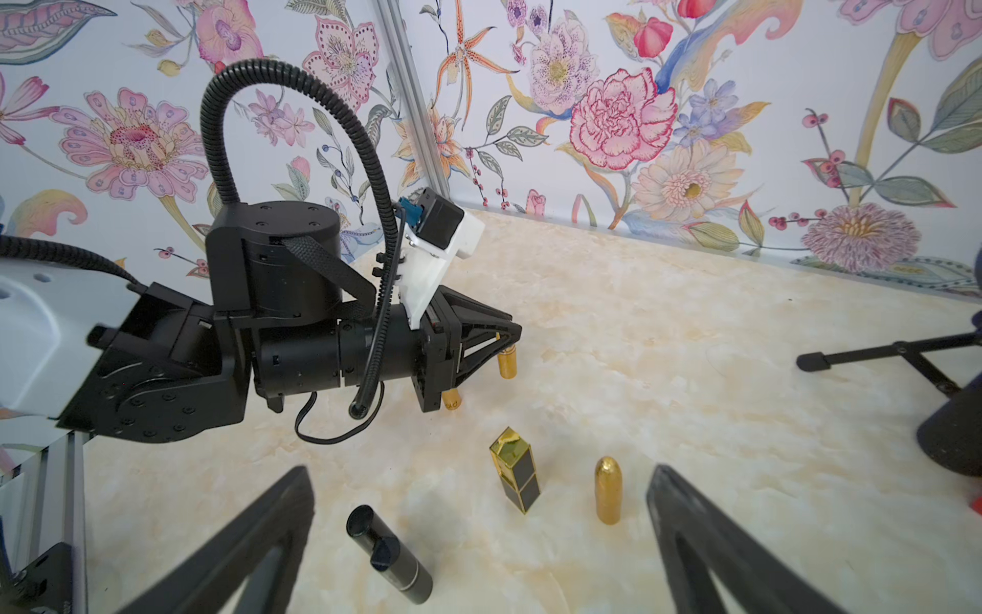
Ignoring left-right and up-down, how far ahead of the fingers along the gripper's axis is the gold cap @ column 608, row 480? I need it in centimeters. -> around 10 cm
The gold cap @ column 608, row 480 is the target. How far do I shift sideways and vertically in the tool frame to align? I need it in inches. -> right by 3 in, down by 5 in
